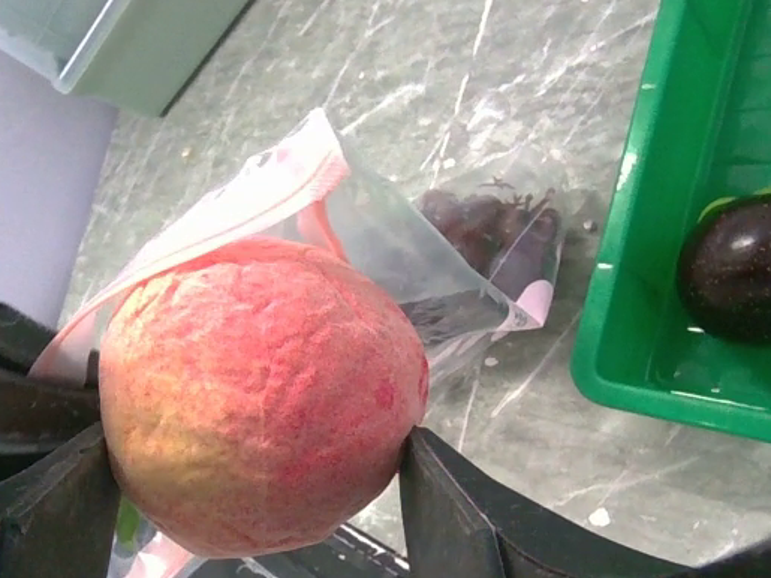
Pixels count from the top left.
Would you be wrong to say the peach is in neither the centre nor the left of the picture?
yes
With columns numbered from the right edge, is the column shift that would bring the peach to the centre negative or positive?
negative
